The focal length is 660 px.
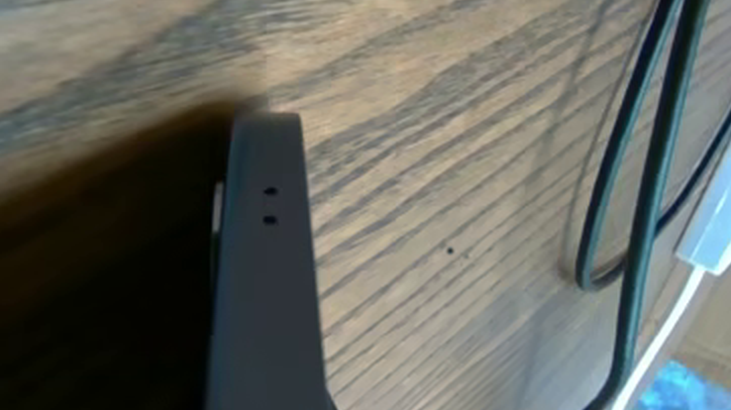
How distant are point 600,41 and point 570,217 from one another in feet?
0.210

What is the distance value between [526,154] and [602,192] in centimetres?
5.1

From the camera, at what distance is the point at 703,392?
90.8 centimetres

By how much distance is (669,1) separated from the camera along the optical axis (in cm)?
17.3

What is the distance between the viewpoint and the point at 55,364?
69mm

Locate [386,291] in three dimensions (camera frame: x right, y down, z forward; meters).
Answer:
(0.003, 0.017, 0.129)

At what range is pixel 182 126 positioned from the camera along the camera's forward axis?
6.8 cm

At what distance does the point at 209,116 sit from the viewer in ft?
0.232

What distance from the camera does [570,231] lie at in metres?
0.213

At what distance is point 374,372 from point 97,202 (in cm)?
9.3

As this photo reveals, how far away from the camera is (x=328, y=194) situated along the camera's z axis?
0.317 feet

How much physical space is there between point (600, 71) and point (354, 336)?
3.55 inches

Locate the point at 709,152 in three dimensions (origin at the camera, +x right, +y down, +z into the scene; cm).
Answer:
(15.9, -2.5, 33.3)

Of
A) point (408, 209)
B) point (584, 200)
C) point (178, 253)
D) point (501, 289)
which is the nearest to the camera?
point (178, 253)

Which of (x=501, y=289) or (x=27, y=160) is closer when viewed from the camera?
(x=27, y=160)

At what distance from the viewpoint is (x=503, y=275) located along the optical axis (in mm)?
182

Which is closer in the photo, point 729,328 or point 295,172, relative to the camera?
point 295,172

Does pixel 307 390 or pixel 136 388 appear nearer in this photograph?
pixel 307 390

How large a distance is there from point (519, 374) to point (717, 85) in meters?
0.142

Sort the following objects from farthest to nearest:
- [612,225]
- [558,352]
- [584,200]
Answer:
[558,352] → [612,225] → [584,200]

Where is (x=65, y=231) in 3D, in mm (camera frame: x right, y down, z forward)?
(-30, 3, 62)

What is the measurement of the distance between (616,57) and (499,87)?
59 millimetres

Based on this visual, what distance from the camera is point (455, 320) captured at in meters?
0.170
